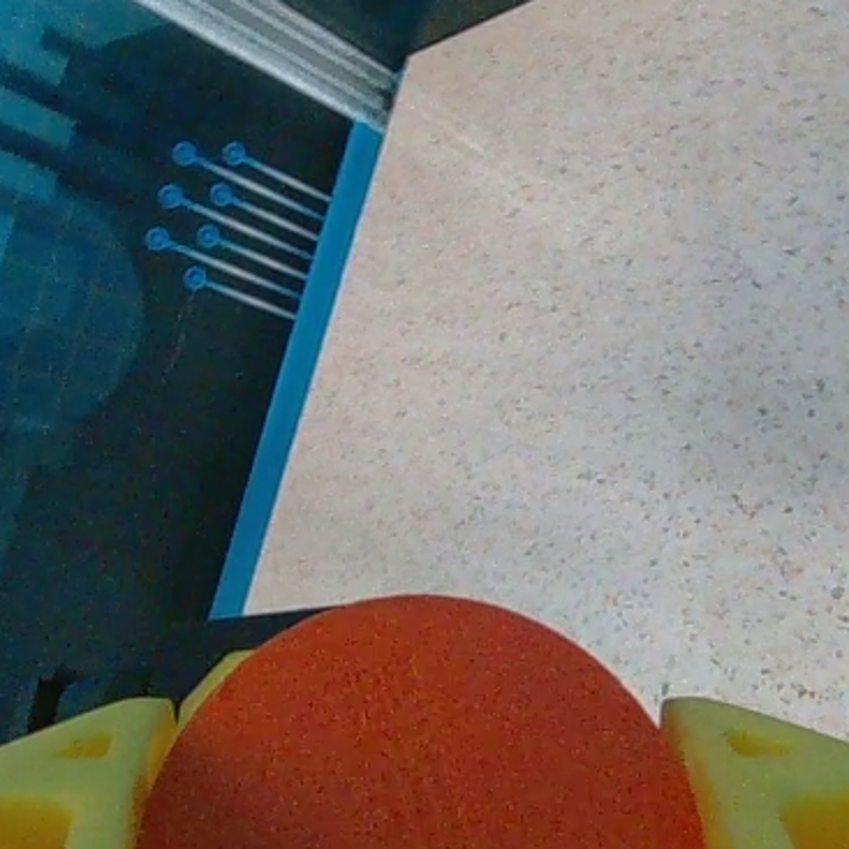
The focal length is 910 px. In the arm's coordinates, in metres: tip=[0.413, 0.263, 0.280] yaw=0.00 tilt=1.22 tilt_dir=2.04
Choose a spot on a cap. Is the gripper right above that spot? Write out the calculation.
Cap: at (422, 778)
Spot straight below the gripper: (426, 752)
Error right in the picture ≈ 0.013 m
Error up in the picture ≈ -0.005 m
Picture right, in the arm's axes = (cos(yaw), sin(yaw)) = (cos(0.00), sin(0.00)) = (1.000, 0.000)
Picture up, in the arm's axes = (-sin(yaw), cos(yaw)) = (0.000, 1.000)
Move = error right * picture right + error up * picture up = 0.013 * (1.000, 0.000) + (-0.005) * (0.000, 1.000) = (0.013, -0.005) m
New position = tip + move = (0.413, 0.263) + (0.013, -0.005) = (0.426, 0.258) m
Length of the move = sqrt(0.013^2 + (-0.005)^2) = 0.014 m
Lined up (within 0.02 m)? 0.014 < 0.02, so yes
